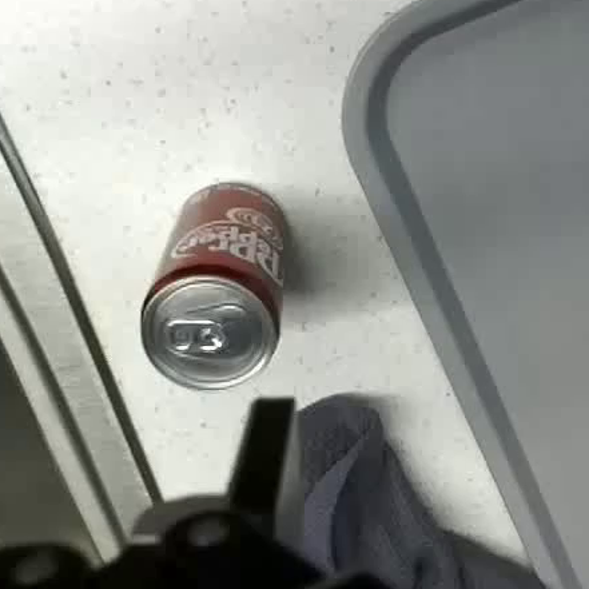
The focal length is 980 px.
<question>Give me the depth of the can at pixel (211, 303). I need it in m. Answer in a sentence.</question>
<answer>The z-distance from the camera to the can at pixel (211, 303) is 0.385 meters.</answer>
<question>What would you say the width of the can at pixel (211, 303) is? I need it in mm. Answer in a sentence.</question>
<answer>A gripper closing on the can at pixel (211, 303) needs an opening of about 52 millimeters.</answer>
